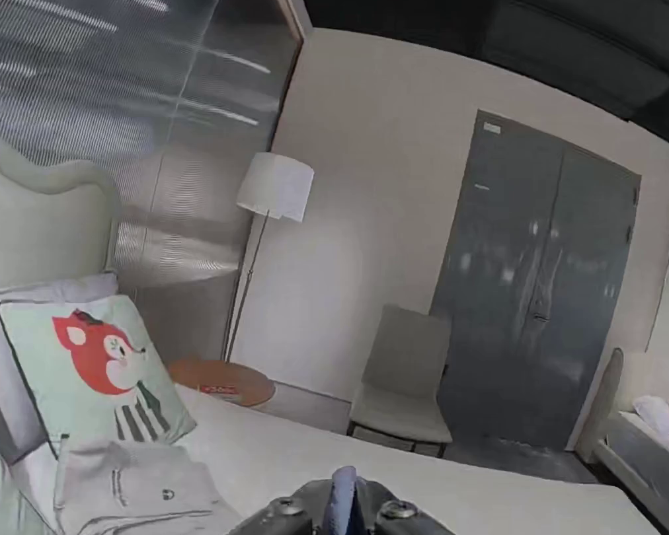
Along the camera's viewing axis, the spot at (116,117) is 1.1 m out.
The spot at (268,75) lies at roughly 2.3 m from the camera.
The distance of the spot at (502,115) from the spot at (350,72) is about 1.1 m.
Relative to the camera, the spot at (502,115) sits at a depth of 2.5 m.
